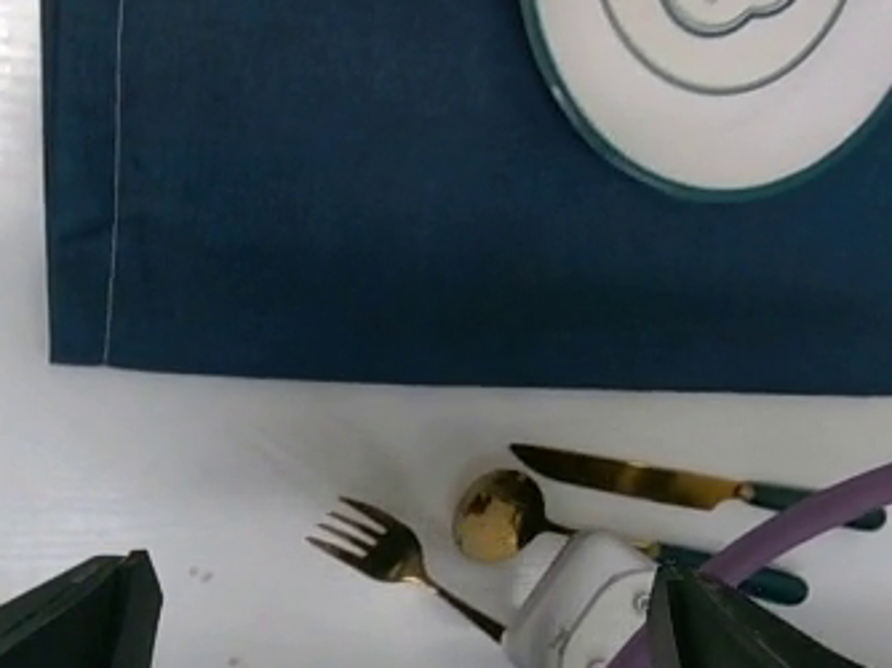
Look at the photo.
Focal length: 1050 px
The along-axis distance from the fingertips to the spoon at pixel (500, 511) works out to 174 mm.
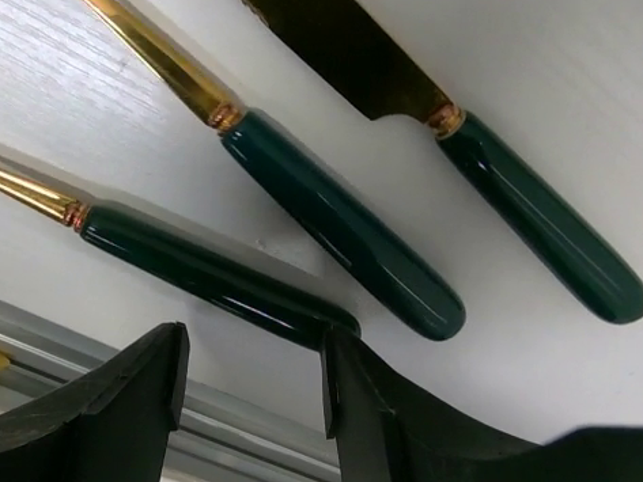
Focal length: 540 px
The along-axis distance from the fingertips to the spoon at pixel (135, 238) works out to 14 mm.
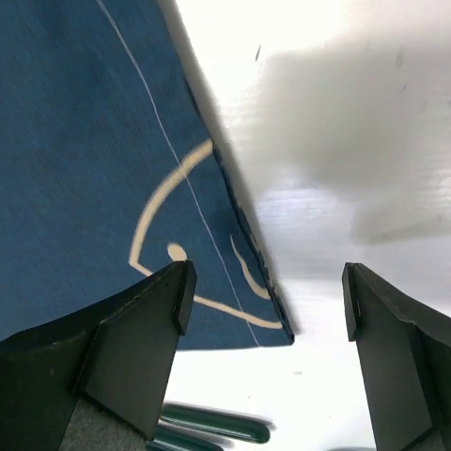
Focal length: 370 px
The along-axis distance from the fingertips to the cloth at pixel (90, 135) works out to 45 mm.
